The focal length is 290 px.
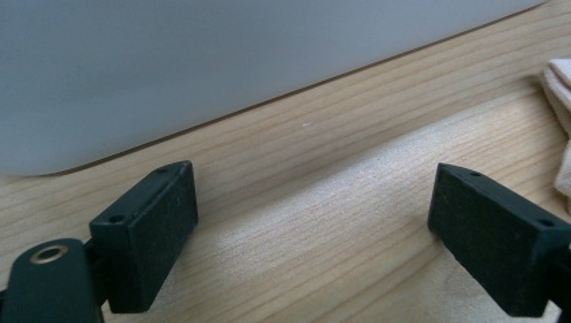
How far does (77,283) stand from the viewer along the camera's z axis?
4.9 centimetres

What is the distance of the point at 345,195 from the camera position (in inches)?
4.19

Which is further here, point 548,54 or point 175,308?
point 548,54

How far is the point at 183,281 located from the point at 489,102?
142 mm

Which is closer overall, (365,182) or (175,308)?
(175,308)

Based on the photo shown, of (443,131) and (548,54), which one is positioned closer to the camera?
(443,131)

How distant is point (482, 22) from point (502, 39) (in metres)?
0.014

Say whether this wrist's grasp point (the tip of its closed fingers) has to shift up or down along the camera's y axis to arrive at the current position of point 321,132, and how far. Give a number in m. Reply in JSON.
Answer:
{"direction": "up", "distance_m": 0.019}

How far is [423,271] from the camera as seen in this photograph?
94mm

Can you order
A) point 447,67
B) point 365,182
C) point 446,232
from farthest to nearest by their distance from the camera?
point 447,67 → point 365,182 → point 446,232

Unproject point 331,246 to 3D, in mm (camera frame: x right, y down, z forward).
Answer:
(15, 28, 98)

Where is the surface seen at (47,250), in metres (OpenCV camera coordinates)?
(-0.047, 0.017, 0.057)

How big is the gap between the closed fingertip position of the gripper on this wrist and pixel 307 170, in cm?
0.5

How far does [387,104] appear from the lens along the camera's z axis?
4.98 inches

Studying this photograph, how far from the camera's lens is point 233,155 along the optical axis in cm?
11.4

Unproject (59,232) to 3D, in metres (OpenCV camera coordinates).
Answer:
(-0.077, 0.024, 0.099)

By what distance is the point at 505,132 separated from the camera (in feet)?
0.393

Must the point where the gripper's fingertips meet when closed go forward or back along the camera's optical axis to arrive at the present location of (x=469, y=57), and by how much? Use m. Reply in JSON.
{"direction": "forward", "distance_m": 0.027}

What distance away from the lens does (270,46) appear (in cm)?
9.6

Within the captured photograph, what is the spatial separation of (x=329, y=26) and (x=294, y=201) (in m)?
0.062

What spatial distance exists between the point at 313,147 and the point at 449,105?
6.4cm

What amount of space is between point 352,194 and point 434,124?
0.049 m

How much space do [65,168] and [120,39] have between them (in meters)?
0.060

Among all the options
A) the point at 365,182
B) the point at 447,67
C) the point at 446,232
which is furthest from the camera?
the point at 447,67

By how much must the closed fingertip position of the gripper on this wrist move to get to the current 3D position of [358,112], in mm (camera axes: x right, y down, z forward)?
(21, -28, 11)

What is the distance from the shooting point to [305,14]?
0.303 feet

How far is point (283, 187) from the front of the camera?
0.353 ft
